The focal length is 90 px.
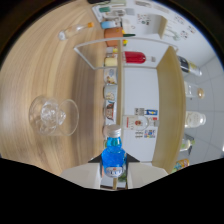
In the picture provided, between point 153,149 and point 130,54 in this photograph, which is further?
point 153,149

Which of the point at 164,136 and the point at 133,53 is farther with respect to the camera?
the point at 164,136

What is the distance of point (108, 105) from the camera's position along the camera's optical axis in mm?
614

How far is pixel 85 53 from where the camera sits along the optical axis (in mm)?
301

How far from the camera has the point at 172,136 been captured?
0.694ft

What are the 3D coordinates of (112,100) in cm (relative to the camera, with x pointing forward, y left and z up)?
(62.7, -0.3, 8.7)

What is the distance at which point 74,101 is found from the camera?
27.4 cm

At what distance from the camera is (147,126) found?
0.202 m

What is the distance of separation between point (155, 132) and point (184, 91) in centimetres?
205.1

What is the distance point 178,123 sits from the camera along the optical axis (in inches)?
7.26

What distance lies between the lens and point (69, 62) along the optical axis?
0.216 meters

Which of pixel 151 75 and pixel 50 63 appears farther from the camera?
pixel 151 75

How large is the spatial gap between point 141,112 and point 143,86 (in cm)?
63.0

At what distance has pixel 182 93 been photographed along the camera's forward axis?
16.3 cm

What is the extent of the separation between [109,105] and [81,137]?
33.5 centimetres

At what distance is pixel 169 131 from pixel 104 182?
10.081ft

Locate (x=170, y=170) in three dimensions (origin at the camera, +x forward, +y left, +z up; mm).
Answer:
(168, -174, -173)

